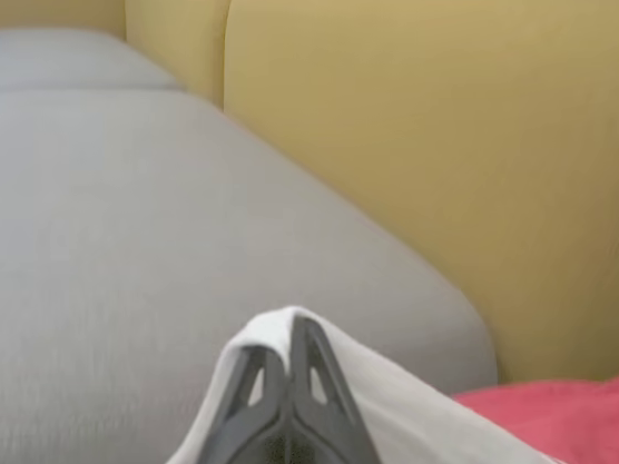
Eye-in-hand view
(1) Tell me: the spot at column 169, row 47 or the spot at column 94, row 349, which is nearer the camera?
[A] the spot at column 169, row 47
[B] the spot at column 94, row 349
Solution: B
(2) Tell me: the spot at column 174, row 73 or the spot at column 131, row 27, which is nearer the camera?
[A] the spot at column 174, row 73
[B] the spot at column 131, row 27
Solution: A
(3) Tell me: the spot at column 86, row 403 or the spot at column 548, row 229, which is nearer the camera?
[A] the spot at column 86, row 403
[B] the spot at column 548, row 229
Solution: A
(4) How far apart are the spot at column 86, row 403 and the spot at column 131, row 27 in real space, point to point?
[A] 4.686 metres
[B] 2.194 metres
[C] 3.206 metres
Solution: B
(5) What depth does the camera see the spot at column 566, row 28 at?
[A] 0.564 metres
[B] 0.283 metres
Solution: A
